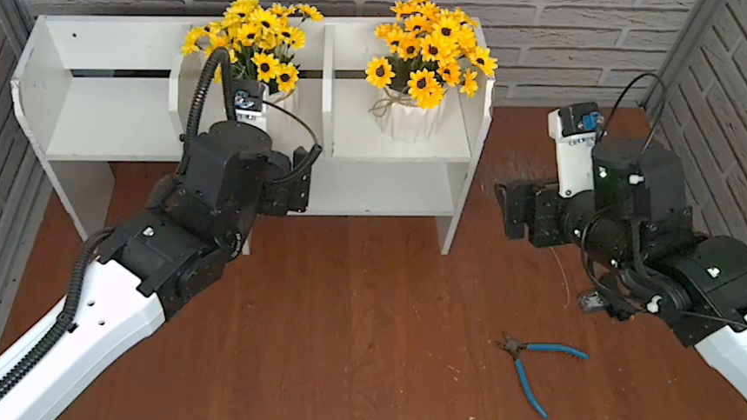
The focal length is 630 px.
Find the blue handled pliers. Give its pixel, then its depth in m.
(516, 350), 0.917 m
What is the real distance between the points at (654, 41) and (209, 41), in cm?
85.5
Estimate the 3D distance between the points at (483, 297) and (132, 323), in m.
0.644
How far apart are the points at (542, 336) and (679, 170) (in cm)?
49.2
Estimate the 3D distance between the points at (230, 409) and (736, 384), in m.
0.609
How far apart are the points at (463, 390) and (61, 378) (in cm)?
61.1
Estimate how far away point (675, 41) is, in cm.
114.8
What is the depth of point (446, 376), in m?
0.895
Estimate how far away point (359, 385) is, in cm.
89.4
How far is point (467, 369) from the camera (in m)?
0.907
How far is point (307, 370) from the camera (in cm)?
90.6
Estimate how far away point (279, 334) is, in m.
0.937
